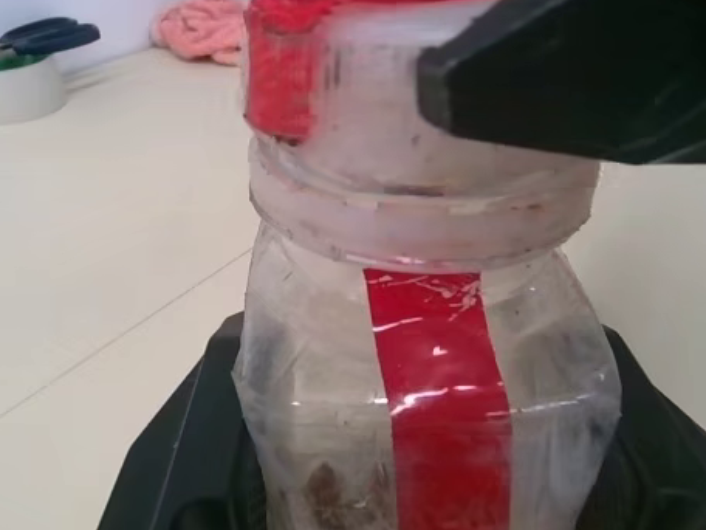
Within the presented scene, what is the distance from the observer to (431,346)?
6.0 cm

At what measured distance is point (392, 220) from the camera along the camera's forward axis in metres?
0.06

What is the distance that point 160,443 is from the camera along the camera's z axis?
64mm

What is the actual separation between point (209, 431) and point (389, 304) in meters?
0.02

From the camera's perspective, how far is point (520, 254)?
6.2cm

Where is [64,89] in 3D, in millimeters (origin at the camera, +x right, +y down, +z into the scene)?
(-280, -171, 590)

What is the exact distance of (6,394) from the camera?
27.3 centimetres

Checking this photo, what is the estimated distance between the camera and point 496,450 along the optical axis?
0.192ft

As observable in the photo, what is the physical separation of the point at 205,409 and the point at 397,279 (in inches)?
1.01

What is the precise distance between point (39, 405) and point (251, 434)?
0.800 feet

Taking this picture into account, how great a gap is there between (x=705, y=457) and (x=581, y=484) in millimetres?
12

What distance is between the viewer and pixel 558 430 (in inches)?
2.33

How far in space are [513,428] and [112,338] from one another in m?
0.28

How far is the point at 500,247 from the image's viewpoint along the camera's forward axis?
2.38 inches

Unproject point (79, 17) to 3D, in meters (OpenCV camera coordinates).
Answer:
(-0.299, -0.271, 0.664)

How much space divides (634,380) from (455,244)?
1.11 inches

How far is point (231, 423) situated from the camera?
65mm

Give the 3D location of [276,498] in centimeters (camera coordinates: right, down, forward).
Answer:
(-0.8, 2.5, 6.4)
